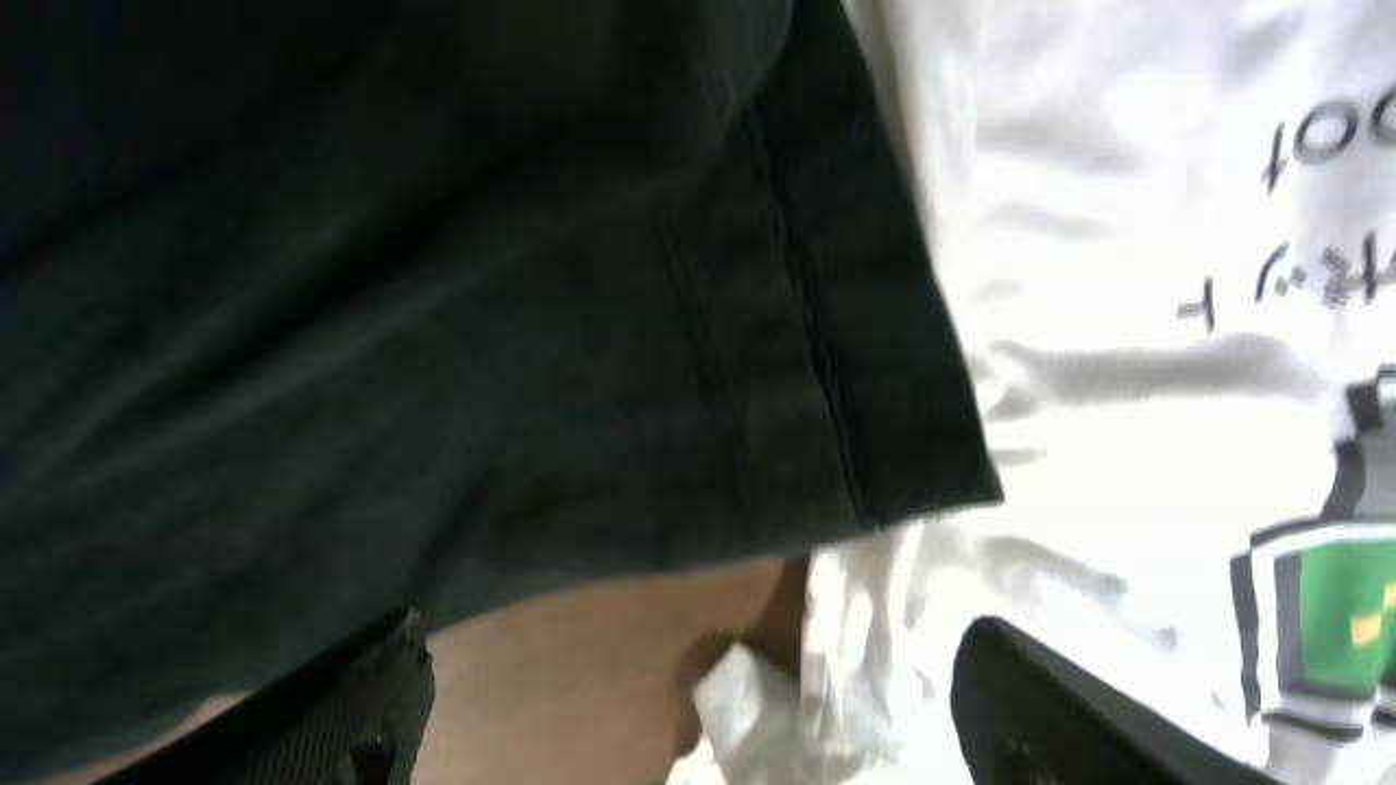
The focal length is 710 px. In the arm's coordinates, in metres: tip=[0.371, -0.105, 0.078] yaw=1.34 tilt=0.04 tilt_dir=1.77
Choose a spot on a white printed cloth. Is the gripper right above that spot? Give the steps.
White printed cloth: pixel (1135, 393)
Going straight down, the gripper lands at: (680, 397)
Offset right in the picture ≈ 0.108 m
Offset up in the picture ≈ 0.002 m
Picture right, in the arm's axes = (cos(yaw), sin(yaw)) = (cos(1.34), sin(1.34)) = (0.229, 0.973)
Picture up, in the arm's axes = (-sin(yaw), cos(yaw)) = (-0.973, 0.229)
Move = offset right × picture right + offset up × picture up = 0.108 × (0.229, 0.973) + 0.002 × (-0.973, 0.229) = (0.023, 0.106) m
Goal = tip + move = (0.371, -0.105) + (0.023, 0.106) = (0.394, 0.001) m
Distance to move = √(0.023² + 0.106²) = 0.108 m
Lined up (within 0.02 m)? 0.108 ≥ 0.02, so no
